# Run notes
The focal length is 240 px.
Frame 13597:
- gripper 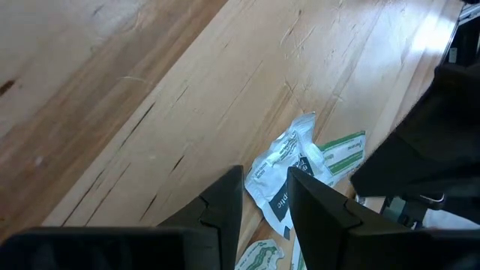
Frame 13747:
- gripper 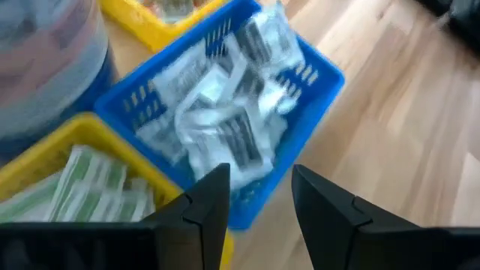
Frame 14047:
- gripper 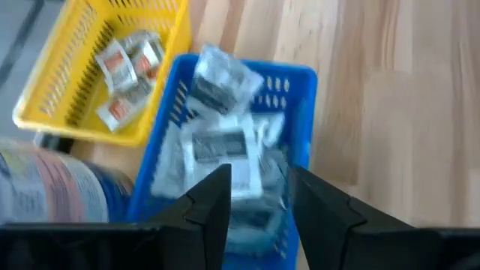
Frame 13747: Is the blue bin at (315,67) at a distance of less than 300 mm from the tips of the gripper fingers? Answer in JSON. {"result": true}
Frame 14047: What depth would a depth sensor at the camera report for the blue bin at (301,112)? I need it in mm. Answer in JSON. {"result_mm": 184}
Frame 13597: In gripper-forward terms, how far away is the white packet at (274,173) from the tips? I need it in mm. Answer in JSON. {"result_mm": 10}
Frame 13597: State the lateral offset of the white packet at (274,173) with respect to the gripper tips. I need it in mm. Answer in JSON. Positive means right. {"right_mm": 6}
